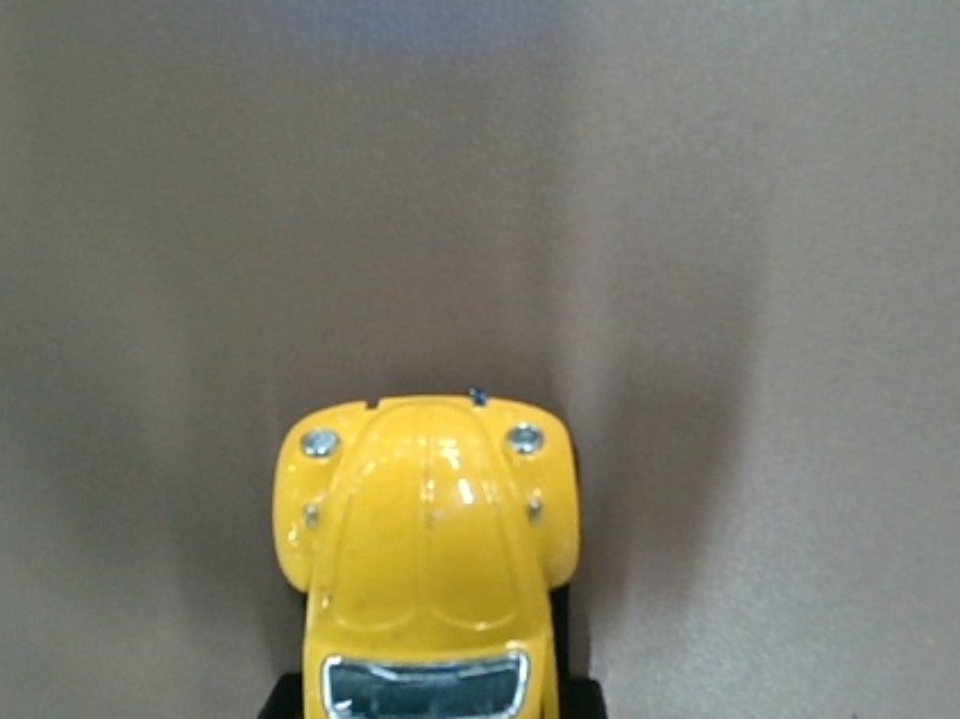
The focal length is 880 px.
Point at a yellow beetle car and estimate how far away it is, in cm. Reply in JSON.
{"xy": [423, 506], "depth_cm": 12.6}
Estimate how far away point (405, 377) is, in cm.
14.2
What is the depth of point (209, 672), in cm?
15.6
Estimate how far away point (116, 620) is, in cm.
15.5
